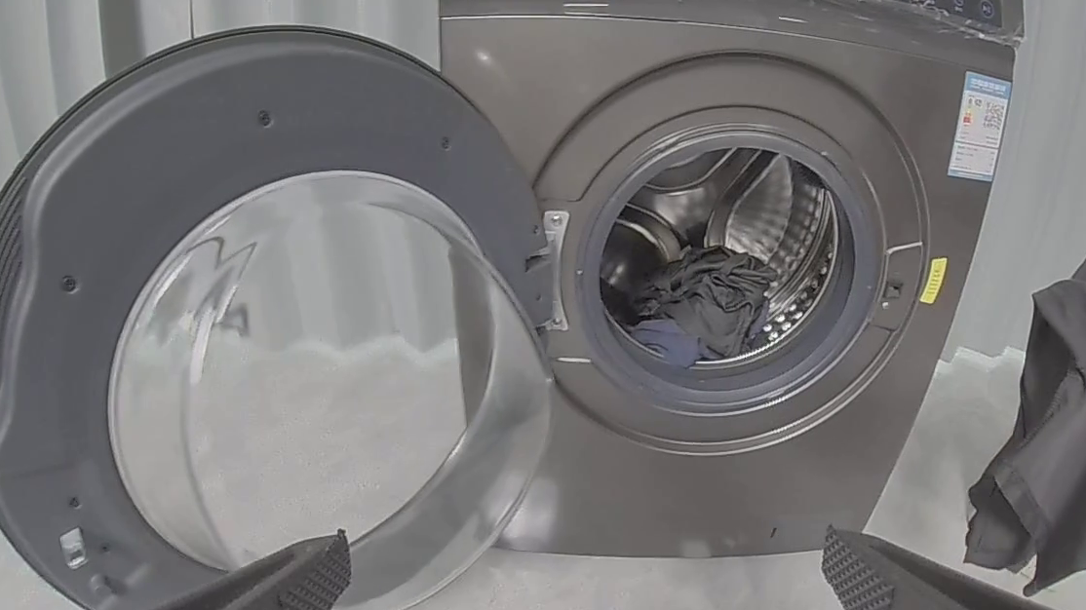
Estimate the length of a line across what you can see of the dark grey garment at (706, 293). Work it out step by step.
Physical size ~ 16.2 cm
Edges: (661, 268), (758, 321)
Apparent size = sqrt((758 - 661)**2 + (321 - 268)**2) = 111 px
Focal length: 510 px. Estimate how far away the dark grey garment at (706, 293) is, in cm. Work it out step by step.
Depth = focal length * physical size / apparent size = 510 * 16.2 / 111 = 74.4 cm
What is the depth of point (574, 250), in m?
0.52
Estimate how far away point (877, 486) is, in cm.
64.4
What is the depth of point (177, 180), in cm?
21.0
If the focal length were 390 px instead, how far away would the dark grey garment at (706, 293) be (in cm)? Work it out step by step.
Depth = focal length * physical size / apparent size = 390 * 16.2 / 111 = 56.9 cm
